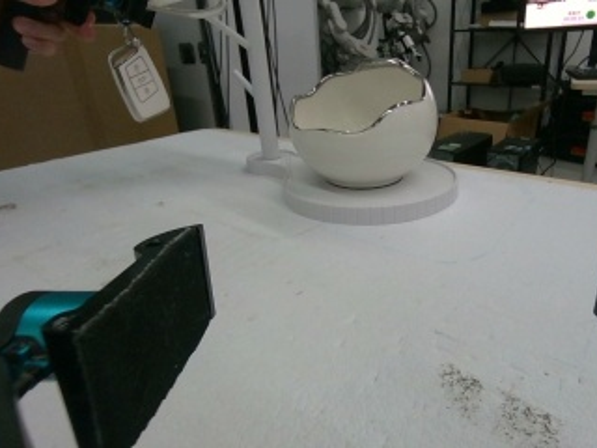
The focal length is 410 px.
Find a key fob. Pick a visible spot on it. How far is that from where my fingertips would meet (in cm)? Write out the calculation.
Where the fingertips would meet: at (391, 247), depth ~ 11.2 cm
Key fob: at (138, 84), depth ~ 35.4 cm
Forward = object depth - fingertip depth = 35.4 - 11.2 = 24.2 cm
Right of the fingertips ~ -20.3 cm
Down from the fingertips ~ -12.8 cm
Straight-line distance = sqrt(forward**2 + right**2 + down**2) = sqrt(24.2**2 + (-20.3)**2 + (-12.8)**2) = 34.1 cm
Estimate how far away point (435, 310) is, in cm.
22.2
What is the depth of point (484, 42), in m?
2.936
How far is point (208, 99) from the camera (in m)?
2.099
